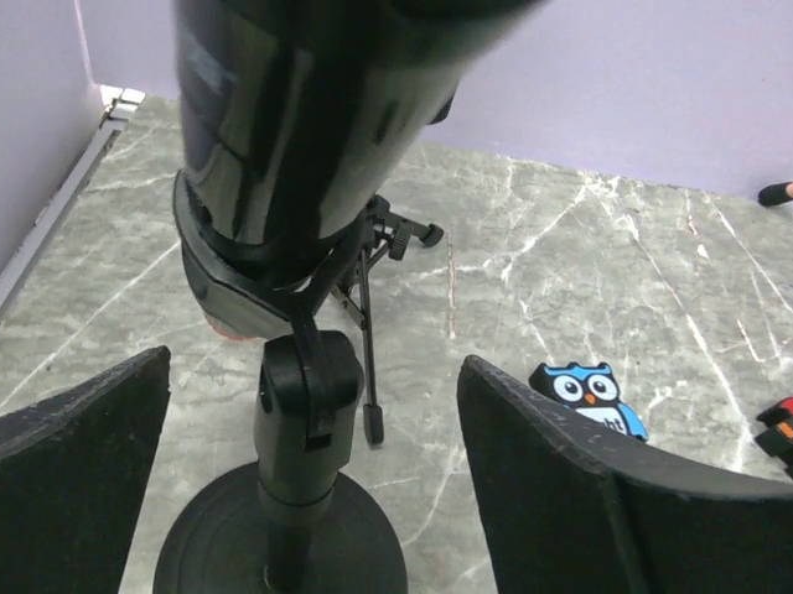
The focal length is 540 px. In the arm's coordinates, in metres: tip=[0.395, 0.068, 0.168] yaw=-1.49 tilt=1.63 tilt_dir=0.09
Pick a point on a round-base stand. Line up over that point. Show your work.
Round-base stand: at (213, 553)
Spot straight below the gripper: (312, 363)
Offset right in the picture ≈ -0.031 m
Offset up in the picture ≈ -0.012 m
Picture right, in the arm's axes = (cos(yaw), sin(yaw)) = (cos(-1.49), sin(-1.49)) = (0.081, -0.997)
Picture up, in the arm's axes = (-sin(yaw), cos(yaw)) = (0.997, 0.081)
Move = offset right * picture right + offset up * picture up = -0.031 * (0.081, -0.997) + (-0.012) * (0.997, 0.081) = (-0.014, 0.030) m
Goal = tip + move = (0.395, 0.068) + (-0.014, 0.030) = (0.381, 0.098) m
Length of the move = sqrt((-0.014)^2 + 0.030^2) = 0.033 m
Lined up already (within 0.02 m)? 0.033 >= 0.02, so no
